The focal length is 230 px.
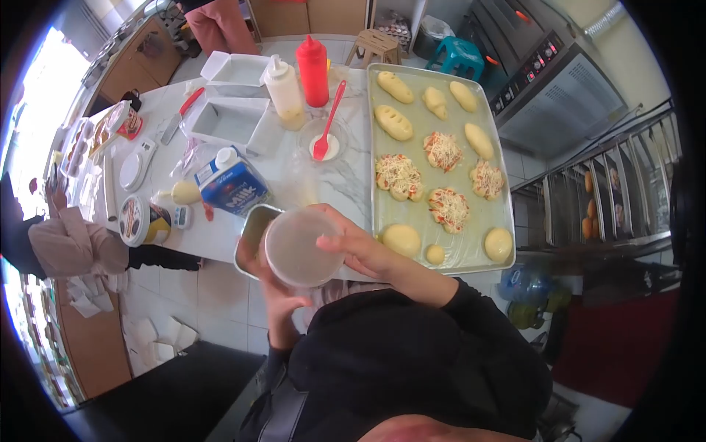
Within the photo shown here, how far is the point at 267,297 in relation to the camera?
29.4 cm

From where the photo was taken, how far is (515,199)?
1.27m

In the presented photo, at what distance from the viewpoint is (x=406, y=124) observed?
52.0cm

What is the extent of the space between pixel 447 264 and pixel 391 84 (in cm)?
49.1

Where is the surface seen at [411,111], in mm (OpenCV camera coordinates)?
(186, -287, 566)

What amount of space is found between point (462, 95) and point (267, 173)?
0.61 metres

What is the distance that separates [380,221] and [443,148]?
0.24 m

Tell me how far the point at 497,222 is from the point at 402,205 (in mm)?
283

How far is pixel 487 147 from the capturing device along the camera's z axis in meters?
0.53

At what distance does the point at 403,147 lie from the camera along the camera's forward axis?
0.55 metres

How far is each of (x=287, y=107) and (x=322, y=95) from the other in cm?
13.5

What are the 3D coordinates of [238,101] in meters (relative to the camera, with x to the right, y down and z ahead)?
(-0.272, -0.293, 0.483)

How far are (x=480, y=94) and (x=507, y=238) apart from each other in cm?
46.5

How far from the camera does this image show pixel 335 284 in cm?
54.0

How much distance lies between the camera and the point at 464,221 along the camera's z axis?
1.629 feet

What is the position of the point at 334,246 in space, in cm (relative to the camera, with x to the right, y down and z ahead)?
(-1.1, 3.3, 23.4)

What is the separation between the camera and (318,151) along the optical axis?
51.0 centimetres

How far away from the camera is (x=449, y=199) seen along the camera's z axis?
489 millimetres
